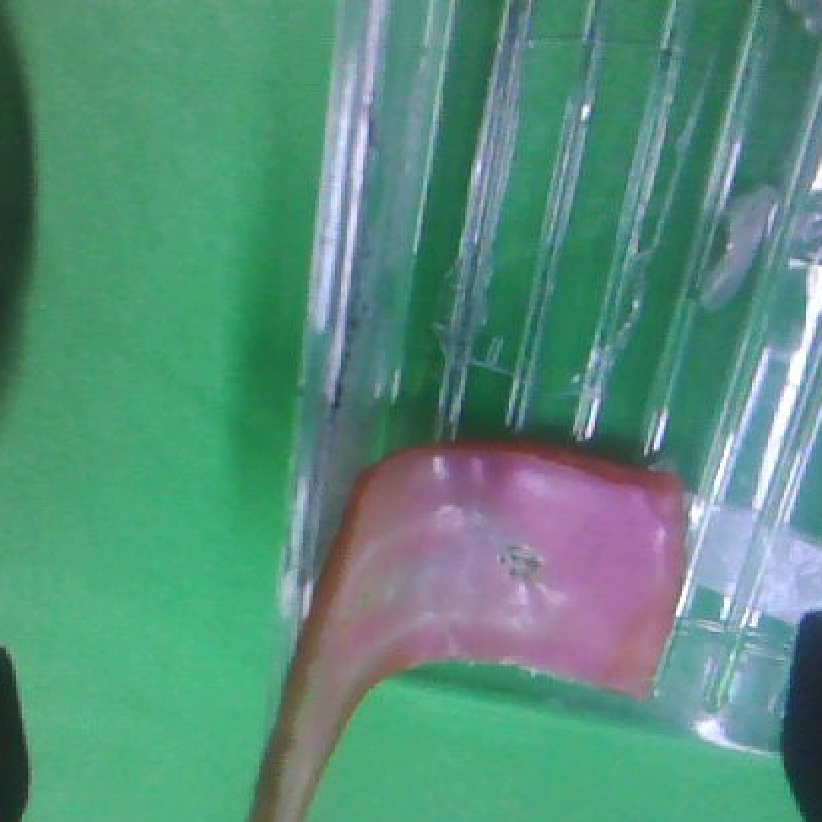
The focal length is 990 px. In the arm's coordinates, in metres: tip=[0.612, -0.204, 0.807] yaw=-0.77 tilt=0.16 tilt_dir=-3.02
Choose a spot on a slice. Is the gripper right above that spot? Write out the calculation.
Slice: pixel (501, 553)
Going straight down, the gripper lands at: (409, 510)
Offset right in the picture ≈ 0.015 m
Offset up in the picture ≈ -0.010 m
Picture right, in the arm's axes = (cos(yaw), sin(yaw)) = (cos(-0.77), sin(-0.77)) = (0.718, -0.696)
Picture up, in the arm's axes = (-sin(yaw), cos(yaw)) = (0.696, 0.718)
Move = offset right * picture right + offset up * picture up = 0.015 * (0.718, -0.696) + (-0.010) * (0.696, 0.718) = (0.004, -0.018) m
New position = tip + move = (0.612, -0.204) + (0.004, -0.018) = (0.616, -0.222) m
Distance to move = sqrt(0.004^2 + (-0.018)^2) = 0.018 m
Lined up (within 0.02 m)? 0.018 < 0.02, so yes
